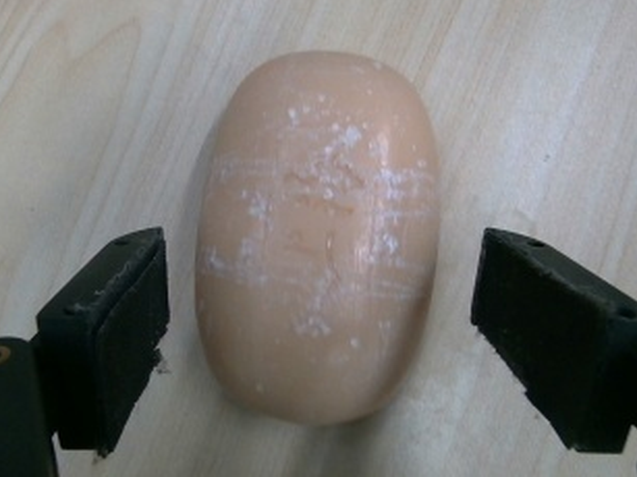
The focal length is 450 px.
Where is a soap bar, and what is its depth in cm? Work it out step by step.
Position in the image: (316, 239)
Opposite edges: (295, 422), (339, 54)
Size in pixels = sqrt((339 - 295)^2 + (422 - 54)^2) = 371 px
Physical size ≈ 8.9 cm
Distance from the camera = focal length * physical size / size in pixels = 450 * 8.9 / 371 = 10.8 cm
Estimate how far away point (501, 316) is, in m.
0.09
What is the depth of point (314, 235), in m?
0.10
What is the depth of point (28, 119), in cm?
13.3
